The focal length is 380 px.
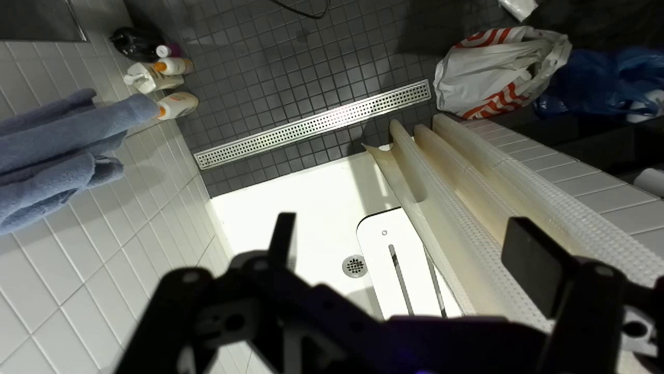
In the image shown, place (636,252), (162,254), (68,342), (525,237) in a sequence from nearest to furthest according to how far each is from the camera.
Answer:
(525,237), (636,252), (68,342), (162,254)

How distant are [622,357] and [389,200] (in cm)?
132.5

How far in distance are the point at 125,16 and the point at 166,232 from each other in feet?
2.720

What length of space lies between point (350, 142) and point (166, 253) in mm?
841

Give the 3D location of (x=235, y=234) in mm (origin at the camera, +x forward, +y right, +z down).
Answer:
(1786, -454, 223)

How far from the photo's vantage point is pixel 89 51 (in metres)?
1.129

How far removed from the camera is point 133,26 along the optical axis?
1.477 meters

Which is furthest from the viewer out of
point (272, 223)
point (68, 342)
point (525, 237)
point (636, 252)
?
point (272, 223)

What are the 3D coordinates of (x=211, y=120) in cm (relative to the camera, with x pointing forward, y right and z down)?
(160.4, -50.8, -28.0)

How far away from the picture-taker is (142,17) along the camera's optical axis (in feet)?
4.809

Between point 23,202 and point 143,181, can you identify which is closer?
point 23,202

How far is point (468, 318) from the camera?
0.321 ft

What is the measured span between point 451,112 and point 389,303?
2.675ft

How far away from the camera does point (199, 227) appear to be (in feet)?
5.022

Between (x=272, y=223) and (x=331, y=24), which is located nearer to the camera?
(x=331, y=24)

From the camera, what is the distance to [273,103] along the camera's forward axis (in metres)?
1.576

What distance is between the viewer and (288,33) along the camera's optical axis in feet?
4.863

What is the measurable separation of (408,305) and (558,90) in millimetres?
1027

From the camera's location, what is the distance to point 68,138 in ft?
2.330

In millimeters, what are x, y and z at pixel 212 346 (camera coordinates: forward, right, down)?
(110, -35, 46)

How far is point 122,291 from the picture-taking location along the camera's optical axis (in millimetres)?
956

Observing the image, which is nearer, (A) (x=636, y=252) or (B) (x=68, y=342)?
(A) (x=636, y=252)

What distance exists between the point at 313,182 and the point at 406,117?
1.605 feet
